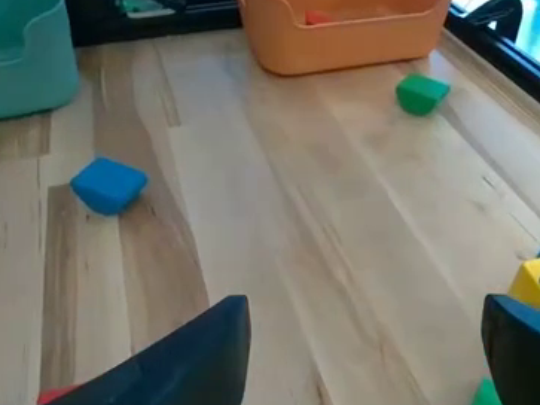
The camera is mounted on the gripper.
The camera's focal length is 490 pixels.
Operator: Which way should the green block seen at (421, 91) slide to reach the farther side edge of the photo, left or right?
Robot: left
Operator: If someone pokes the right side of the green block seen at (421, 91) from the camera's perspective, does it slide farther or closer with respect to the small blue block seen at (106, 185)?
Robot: closer
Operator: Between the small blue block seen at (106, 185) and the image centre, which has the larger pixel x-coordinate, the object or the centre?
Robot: the centre
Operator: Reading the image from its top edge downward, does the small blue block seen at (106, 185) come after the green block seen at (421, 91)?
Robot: yes
